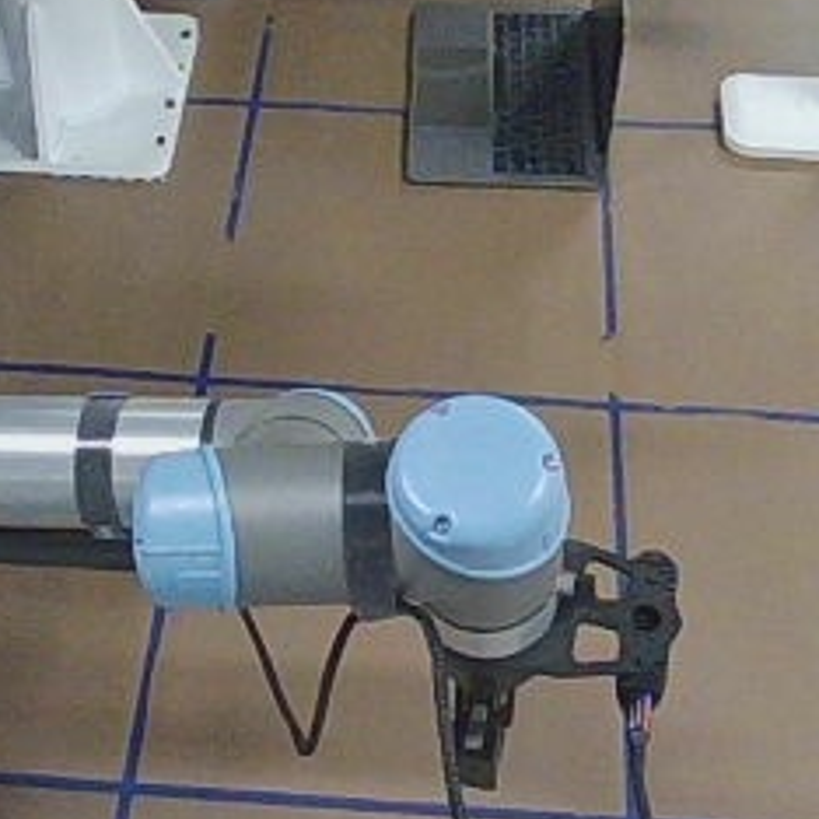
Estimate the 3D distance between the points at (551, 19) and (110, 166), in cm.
56.3
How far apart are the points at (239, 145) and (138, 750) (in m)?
0.70
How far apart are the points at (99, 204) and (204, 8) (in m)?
0.34
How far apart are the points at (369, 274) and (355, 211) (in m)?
0.09
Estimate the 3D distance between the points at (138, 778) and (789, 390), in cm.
70.5
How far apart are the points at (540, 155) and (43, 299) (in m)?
0.56
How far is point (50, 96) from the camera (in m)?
1.40
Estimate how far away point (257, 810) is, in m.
1.01
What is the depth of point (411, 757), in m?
1.04
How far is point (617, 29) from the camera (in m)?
1.53
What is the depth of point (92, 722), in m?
1.05
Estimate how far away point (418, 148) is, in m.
1.43
